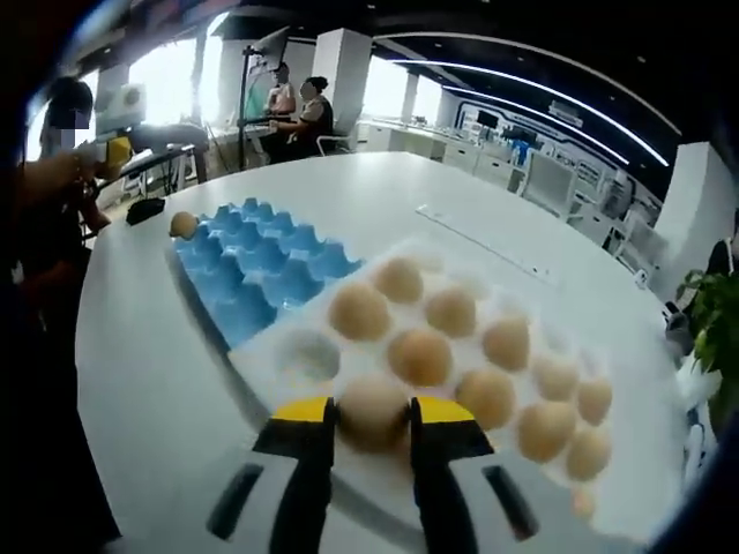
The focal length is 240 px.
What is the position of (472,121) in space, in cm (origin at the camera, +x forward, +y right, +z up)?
(565.3, 300.9, 493.7)

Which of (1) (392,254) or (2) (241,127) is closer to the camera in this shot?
(1) (392,254)

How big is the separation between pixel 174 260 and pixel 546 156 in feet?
6.700

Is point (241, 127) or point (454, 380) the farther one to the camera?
point (241, 127)

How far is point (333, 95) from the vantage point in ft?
10.322

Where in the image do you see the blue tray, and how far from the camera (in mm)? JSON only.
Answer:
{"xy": [260, 271], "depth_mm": 191}

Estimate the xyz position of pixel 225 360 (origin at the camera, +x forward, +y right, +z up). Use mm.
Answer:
(160, -117, -60)

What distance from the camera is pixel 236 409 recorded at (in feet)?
0.438

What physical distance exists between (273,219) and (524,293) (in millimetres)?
348

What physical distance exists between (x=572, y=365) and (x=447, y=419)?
141mm

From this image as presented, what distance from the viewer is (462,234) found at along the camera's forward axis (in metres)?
0.386

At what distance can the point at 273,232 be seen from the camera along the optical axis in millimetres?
235

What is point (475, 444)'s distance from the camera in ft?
0.204

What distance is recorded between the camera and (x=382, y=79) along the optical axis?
409.6 cm

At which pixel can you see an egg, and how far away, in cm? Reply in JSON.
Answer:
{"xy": [373, 410], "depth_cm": 10.0}

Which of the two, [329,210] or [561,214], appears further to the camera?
[561,214]

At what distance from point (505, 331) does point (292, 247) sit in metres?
0.219

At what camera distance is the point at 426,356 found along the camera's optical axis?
0.476 feet

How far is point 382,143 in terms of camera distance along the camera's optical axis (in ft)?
9.296
